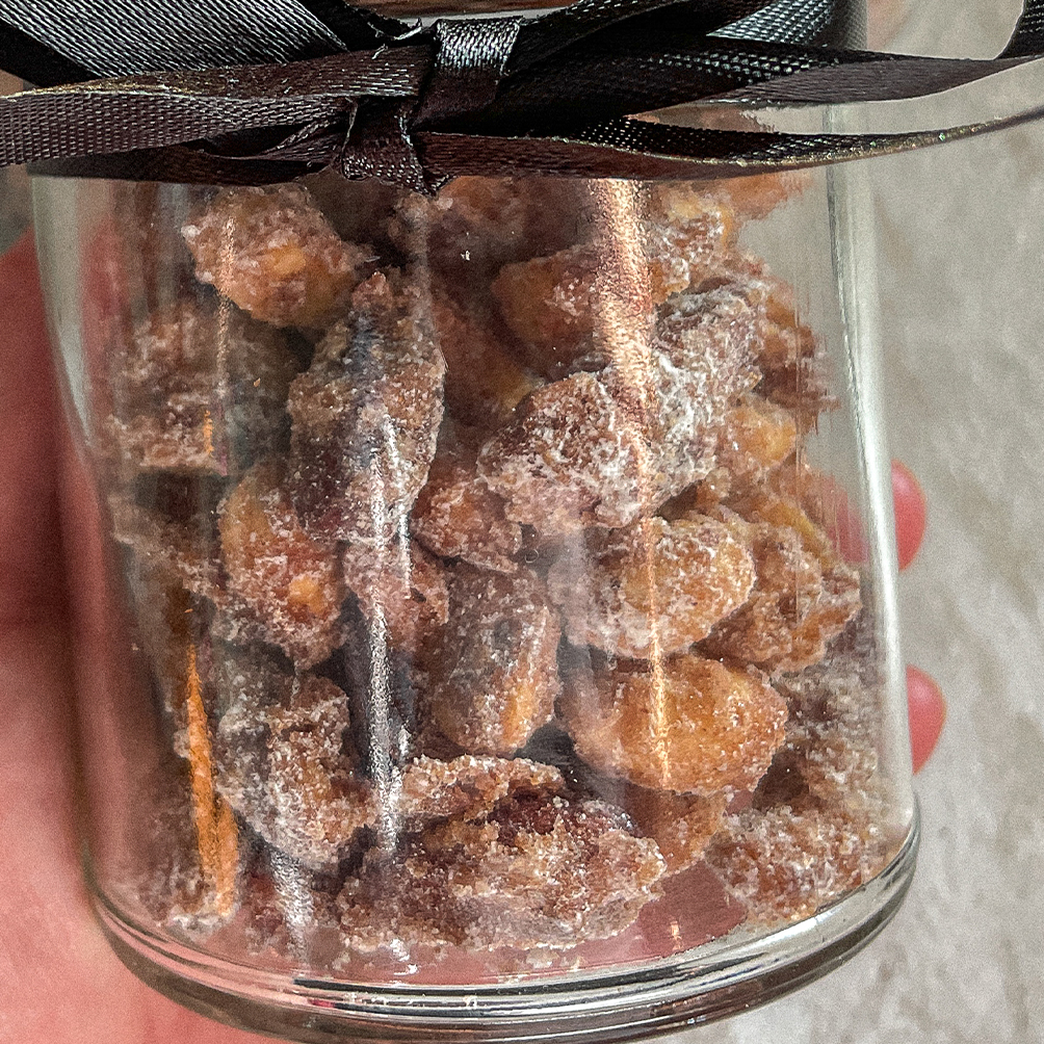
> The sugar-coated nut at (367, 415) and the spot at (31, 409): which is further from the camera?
the spot at (31, 409)
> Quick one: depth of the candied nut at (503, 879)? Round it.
8 inches
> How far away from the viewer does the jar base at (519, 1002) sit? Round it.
9 inches
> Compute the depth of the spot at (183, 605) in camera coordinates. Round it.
9 inches
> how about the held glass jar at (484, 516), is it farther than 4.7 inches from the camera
yes
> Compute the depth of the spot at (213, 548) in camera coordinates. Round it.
9 inches
